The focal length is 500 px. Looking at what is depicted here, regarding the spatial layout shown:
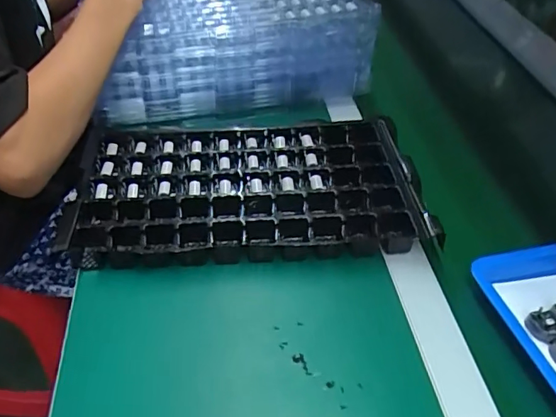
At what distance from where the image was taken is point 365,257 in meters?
0.488

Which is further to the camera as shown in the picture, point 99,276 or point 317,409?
point 99,276

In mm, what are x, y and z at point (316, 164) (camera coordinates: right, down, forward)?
(41, -49, 566)

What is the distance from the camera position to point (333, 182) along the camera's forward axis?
0.541 meters

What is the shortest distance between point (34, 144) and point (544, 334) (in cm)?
48.0

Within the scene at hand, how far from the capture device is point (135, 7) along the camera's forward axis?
564 millimetres

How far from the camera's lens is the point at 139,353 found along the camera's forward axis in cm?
41.9

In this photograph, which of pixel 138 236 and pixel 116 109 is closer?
pixel 138 236

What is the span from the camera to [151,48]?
1.911 ft

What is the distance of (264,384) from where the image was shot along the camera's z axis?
40.0 centimetres

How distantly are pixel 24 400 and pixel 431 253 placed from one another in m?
0.853

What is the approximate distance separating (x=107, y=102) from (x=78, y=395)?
0.374m

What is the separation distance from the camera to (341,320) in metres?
0.440

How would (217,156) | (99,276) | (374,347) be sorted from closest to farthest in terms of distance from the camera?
(374,347)
(99,276)
(217,156)

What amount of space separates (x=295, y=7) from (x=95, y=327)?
470 mm

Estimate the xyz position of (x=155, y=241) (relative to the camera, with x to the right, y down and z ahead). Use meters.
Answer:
(-0.122, 0.033, 0.491)

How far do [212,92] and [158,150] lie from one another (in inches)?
4.44

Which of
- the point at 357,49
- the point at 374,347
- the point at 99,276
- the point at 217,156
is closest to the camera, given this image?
the point at 374,347

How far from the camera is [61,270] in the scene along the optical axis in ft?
2.305

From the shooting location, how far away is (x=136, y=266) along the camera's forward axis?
0.472m

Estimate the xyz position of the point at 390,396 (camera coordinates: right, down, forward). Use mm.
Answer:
(89, 149, 402)

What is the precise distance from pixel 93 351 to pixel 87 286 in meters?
0.071
